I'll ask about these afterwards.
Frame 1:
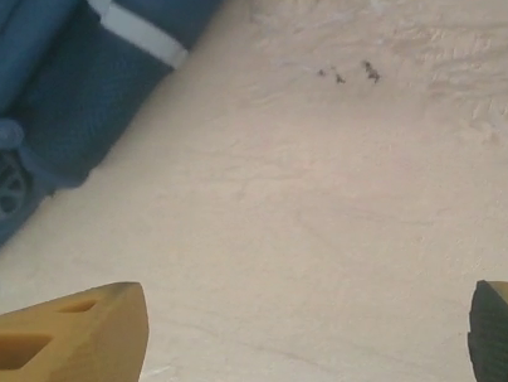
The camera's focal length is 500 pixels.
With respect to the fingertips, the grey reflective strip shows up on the left side of the frame.
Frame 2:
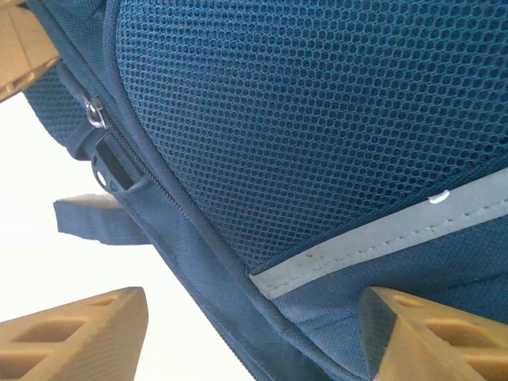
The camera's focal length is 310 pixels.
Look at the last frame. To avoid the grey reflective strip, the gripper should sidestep left.
